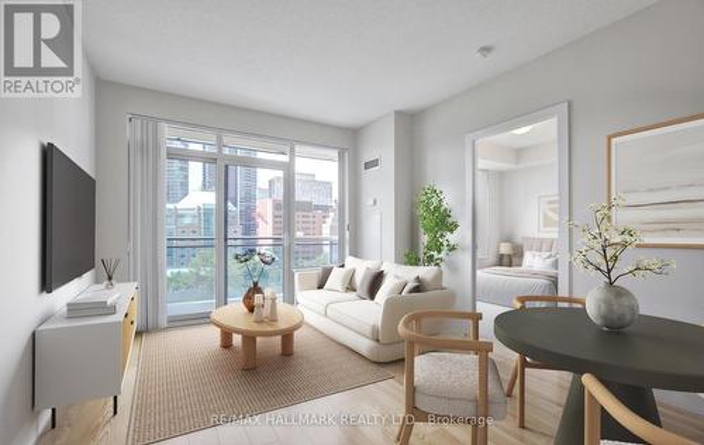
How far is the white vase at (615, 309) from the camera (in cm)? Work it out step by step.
Opposite edges: (584, 306), (639, 306)
Actual size ≈ 24.5 cm
Size in the image = 639 - 584 = 55 px
Focal length ≈ 340 px
Distance from the camera = focal length * actual size / size in the image = 340 * 24.5 / 55 = 151.5 cm
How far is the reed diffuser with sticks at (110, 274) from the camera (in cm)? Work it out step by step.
Opposite edges: (110, 258), (110, 288)
Actual size ≈ 32.9 cm
Size in the image = 288 - 258 = 30 px
Distance from the camera = focal length * actual size / size in the image = 340 * 32.9 / 30 = 372.9 cm
